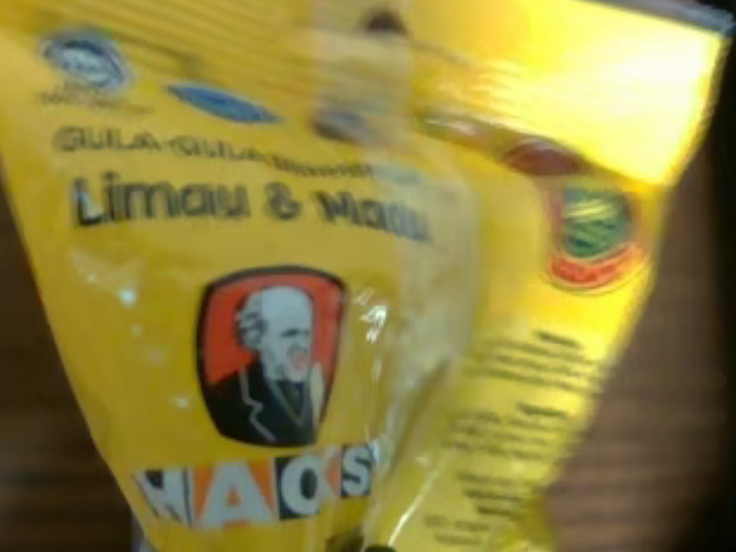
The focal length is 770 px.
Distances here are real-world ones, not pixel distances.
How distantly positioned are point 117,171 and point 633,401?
12.6cm

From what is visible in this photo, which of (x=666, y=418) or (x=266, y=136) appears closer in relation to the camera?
(x=266, y=136)

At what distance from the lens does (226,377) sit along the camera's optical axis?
0.083 m

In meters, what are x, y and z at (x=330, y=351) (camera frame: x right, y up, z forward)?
(-0.005, -0.009, 0.093)

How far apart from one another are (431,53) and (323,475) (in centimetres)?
8.2

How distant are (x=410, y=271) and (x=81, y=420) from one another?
0.059 meters

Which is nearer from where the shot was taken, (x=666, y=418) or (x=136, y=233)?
(x=136, y=233)

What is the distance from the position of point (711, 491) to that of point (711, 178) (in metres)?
0.070

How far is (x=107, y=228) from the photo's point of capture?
8.6 centimetres

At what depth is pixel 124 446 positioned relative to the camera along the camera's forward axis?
0.267 ft

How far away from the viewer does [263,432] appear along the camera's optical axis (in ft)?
0.272

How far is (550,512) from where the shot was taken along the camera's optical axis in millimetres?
162

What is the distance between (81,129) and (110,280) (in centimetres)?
2.0

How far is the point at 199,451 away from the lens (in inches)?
3.15

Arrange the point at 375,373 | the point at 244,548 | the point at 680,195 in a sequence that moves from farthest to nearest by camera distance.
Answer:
the point at 680,195
the point at 375,373
the point at 244,548

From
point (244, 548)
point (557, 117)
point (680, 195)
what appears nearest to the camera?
point (244, 548)

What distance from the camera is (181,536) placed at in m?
0.077

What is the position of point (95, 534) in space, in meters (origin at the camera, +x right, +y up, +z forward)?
(-0.045, -0.043, 0.121)

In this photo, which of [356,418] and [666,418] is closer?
[356,418]

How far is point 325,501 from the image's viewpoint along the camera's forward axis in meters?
0.086

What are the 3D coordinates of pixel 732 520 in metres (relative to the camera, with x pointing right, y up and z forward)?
(0.082, -0.056, 0.183)

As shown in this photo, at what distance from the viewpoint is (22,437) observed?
116 mm

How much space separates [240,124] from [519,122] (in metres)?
0.060
